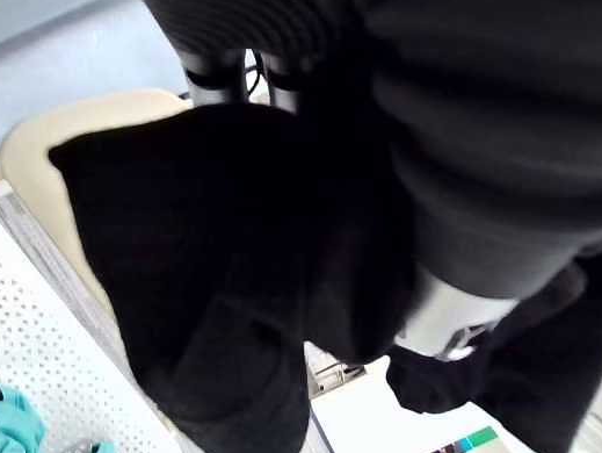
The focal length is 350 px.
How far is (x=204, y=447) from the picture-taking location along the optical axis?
99 mm

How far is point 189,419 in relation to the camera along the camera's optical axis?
0.093 meters

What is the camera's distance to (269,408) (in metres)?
0.095

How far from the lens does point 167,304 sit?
0.090m

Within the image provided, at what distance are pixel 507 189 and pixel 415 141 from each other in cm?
1.9

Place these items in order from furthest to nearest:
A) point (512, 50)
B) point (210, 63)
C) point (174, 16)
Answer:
point (210, 63)
point (174, 16)
point (512, 50)

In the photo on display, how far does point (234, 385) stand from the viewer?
3.61 inches

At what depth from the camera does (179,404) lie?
9.1 centimetres

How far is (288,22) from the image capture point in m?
0.073

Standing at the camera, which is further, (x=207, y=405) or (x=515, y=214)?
(x=207, y=405)

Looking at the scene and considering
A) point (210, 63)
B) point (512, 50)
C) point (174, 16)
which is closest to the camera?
point (512, 50)

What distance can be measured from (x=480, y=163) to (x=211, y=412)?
86 millimetres

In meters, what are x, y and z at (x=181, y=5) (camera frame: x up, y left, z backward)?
(0.044, 0.024, -0.072)

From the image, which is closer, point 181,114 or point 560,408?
point 181,114

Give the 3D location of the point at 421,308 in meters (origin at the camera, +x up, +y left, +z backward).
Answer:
(-0.023, -0.033, -0.094)

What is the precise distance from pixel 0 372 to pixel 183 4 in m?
0.390

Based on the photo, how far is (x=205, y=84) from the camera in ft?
0.372

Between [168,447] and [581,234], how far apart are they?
0.452m

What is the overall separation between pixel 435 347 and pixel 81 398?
38.3cm

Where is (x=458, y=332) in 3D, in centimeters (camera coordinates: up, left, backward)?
(-2.8, -4.1, -8.8)

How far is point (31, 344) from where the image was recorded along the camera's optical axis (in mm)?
328

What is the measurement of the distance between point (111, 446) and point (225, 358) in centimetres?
37.0
